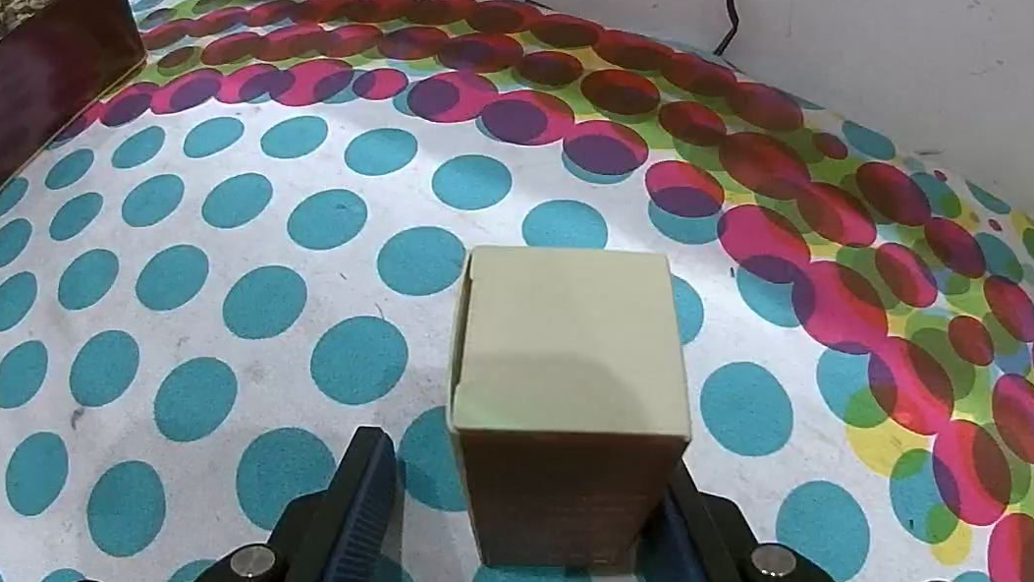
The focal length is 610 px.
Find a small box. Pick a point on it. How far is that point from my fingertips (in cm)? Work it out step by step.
Where the fingertips would meet: pixel (518, 460), depth ≈ 12.9 cm
Small box: pixel (566, 372), depth ≈ 7.1 cm
Forward = object depth − fingertip depth = 7.1 − 12.9 = -5.8 cm
Right of the fingertips ≈ 0.5 cm
Down from the fingertips ≈ -2.7 cm
Distance = √(forward² + right² + down²) = √((-5.8)² + 0.5² + (-2.7)²) = 6.4 cm
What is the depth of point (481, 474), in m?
0.076
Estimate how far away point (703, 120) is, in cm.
20.6
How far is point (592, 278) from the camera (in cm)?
7.9
